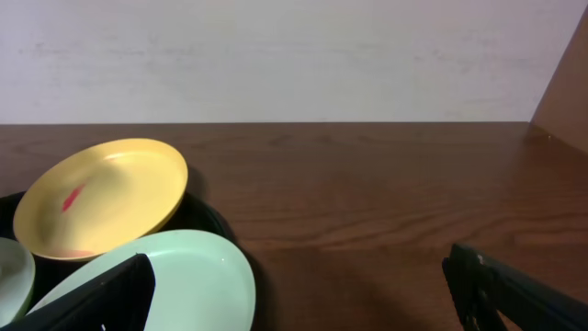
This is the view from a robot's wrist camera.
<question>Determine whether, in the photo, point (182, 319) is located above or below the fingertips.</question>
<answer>below</answer>
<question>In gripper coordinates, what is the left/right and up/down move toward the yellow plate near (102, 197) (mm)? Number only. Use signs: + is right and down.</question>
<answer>(-230, 114)</answer>
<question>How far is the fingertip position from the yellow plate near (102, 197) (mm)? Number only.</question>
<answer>349</answer>
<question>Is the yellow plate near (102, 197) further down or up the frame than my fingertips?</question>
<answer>up</answer>
